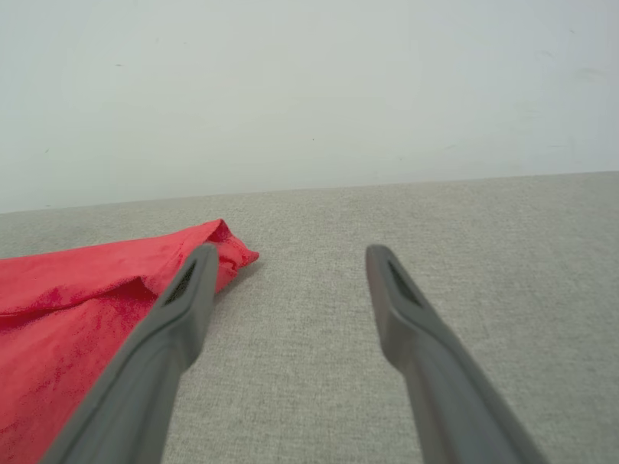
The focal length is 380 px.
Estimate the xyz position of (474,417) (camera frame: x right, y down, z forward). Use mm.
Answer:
(27, 30, 62)

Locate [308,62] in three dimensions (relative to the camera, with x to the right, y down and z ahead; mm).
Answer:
(-2, -237, 522)

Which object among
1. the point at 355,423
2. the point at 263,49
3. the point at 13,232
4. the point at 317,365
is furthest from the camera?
the point at 263,49

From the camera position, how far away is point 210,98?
56.5 centimetres

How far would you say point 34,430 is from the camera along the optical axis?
16.7cm

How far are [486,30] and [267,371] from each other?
49.2cm

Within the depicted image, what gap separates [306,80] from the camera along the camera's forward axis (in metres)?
0.535

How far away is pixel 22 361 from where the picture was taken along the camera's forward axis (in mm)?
181

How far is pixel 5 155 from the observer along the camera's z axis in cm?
66.9

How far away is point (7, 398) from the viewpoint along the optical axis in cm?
16.5

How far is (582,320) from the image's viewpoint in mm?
223

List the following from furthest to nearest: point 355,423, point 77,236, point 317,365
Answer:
point 77,236, point 317,365, point 355,423

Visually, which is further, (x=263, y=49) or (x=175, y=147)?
(x=175, y=147)

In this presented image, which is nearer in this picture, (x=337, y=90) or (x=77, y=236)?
(x=77, y=236)

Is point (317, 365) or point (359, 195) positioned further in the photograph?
point (359, 195)

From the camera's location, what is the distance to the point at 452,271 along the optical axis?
27.0 centimetres

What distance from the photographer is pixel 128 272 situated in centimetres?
23.2

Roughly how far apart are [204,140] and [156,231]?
10.50 inches

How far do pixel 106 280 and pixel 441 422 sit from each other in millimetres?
222

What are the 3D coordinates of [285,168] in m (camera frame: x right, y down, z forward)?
(-0.039, -0.103, 0.607)

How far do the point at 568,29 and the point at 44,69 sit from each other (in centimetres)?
75.6

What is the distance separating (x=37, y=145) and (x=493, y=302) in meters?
0.765

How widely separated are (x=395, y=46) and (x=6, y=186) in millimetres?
771
